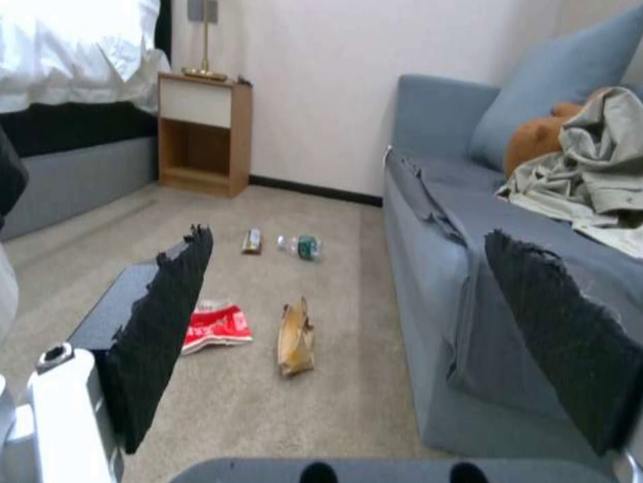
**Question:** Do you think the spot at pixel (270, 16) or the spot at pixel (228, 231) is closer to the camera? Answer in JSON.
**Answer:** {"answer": "spot at pixel (228, 231)"}

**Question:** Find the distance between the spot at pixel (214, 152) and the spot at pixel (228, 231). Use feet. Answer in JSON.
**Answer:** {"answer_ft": 2.4}

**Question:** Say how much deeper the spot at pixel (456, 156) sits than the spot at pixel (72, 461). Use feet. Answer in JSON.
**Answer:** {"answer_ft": 5.6}

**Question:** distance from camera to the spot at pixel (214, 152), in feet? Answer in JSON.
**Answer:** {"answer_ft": 6.5}

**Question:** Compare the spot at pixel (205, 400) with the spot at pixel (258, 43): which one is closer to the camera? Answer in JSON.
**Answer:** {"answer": "spot at pixel (205, 400)"}

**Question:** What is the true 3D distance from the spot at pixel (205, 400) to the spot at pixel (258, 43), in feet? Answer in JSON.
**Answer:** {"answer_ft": 5.5}

